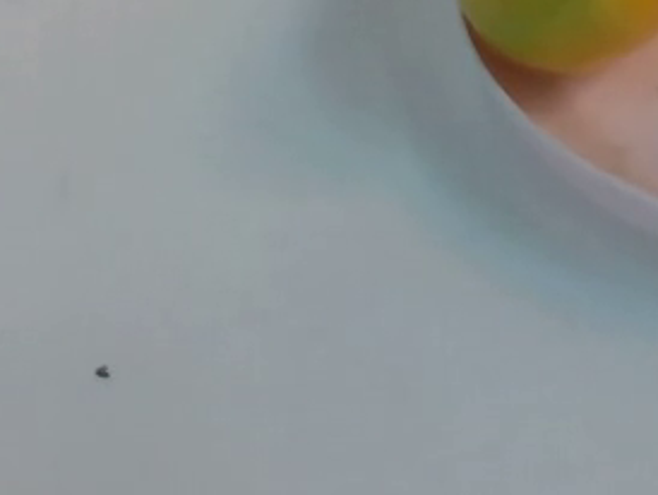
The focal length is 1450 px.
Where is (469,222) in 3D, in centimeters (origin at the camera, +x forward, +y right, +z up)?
(29.9, 2.9, 0.5)

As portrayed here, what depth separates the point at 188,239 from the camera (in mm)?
309

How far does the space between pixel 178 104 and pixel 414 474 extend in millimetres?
121

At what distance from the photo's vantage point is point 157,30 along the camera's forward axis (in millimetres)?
362

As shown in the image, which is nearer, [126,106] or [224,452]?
[224,452]

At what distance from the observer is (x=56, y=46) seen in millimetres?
363

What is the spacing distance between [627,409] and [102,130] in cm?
14.3

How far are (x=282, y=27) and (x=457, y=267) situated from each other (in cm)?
9.5

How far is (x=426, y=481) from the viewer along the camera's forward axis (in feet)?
0.84

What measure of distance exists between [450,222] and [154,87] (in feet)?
0.29

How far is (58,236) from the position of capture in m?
0.32

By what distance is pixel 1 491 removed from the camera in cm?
27.2

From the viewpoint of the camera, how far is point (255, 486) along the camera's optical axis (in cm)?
26.3

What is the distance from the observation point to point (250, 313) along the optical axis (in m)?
0.29

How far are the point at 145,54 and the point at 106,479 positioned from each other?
0.12m

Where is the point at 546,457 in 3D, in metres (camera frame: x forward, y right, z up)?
(0.256, 0.038, -0.037)

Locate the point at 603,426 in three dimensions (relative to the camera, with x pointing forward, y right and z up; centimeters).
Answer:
(25.8, 4.9, -3.2)

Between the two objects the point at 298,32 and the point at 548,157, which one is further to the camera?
the point at 298,32

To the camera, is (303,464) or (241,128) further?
(241,128)

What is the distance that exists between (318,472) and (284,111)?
0.329 ft

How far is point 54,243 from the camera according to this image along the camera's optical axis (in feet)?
1.03
